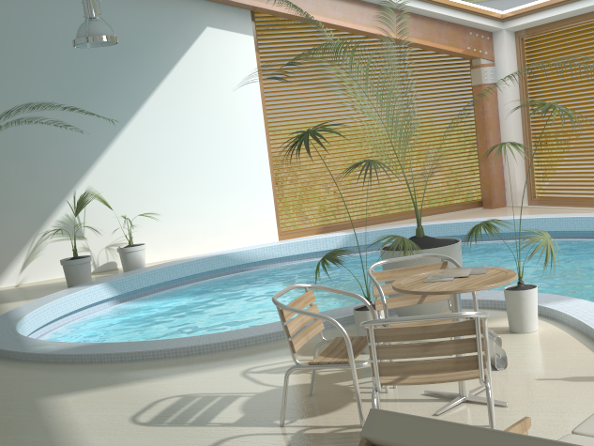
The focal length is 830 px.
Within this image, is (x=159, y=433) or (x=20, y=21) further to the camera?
(x=20, y=21)

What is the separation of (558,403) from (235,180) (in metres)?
9.15

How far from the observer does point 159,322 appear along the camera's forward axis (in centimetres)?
944

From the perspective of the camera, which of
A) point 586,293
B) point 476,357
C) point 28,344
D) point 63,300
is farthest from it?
point 63,300

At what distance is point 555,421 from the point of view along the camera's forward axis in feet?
13.9

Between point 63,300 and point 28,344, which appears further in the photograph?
point 63,300

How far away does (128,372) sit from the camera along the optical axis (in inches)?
250

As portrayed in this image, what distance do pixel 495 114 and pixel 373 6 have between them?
294 cm

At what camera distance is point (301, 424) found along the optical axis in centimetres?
467

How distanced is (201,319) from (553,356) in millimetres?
4809

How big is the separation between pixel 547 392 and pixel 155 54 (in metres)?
9.32

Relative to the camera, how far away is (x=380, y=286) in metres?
5.19

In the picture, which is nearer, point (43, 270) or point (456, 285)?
point (456, 285)

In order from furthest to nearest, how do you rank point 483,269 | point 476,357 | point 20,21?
point 20,21, point 483,269, point 476,357

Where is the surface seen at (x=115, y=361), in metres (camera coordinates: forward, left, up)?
(6.70, 1.45, -1.12)

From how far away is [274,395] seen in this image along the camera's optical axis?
17.3ft

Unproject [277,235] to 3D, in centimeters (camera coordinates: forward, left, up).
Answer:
(1347, 32, -20)

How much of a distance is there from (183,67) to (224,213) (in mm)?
2302

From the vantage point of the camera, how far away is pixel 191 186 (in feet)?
42.3

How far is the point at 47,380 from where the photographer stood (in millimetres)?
6387

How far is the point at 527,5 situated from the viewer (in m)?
13.6

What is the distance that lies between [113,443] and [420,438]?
314 cm

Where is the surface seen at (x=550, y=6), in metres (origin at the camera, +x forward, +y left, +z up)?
(12.98, -3.95, 3.37)
